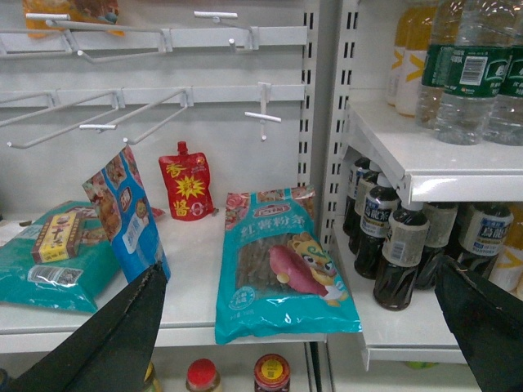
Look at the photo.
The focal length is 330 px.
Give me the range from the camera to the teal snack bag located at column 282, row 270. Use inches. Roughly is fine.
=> Around 20 inches.
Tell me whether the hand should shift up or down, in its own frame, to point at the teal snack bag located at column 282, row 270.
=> Down.
